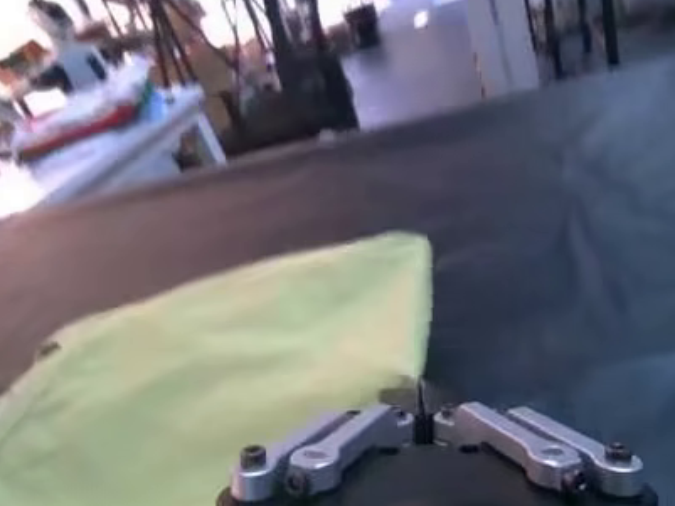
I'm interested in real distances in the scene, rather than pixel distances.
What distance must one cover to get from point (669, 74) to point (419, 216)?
0.232 m

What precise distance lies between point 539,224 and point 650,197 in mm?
64

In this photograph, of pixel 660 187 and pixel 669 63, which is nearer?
pixel 660 187

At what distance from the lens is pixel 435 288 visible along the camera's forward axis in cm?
31.4

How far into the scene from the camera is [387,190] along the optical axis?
1.386ft

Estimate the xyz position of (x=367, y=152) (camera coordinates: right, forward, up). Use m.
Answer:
(0.028, 0.494, 0.089)

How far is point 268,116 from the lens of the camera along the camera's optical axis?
198.2 cm

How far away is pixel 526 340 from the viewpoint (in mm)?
258

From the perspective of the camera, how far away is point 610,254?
280 mm

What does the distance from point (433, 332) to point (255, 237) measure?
0.200 m

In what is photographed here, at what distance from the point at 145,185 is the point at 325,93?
1449 millimetres

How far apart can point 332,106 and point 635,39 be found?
154.0 cm

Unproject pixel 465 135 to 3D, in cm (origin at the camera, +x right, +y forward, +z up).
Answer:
(10.6, 45.1, 9.7)

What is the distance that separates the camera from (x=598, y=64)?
2.238 m

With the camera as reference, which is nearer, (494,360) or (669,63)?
(494,360)

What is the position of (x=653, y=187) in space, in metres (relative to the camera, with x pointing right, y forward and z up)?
(0.186, 0.308, 0.039)

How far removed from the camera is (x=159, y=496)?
0.849ft

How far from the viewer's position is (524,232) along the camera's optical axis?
32.2cm

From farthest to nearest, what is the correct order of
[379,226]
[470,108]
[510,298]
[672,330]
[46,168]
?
[46,168], [470,108], [379,226], [510,298], [672,330]

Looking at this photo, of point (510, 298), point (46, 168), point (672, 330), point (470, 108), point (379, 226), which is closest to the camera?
point (672, 330)

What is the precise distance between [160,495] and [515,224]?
0.240 meters

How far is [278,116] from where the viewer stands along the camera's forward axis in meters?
1.973

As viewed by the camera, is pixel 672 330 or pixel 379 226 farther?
pixel 379 226
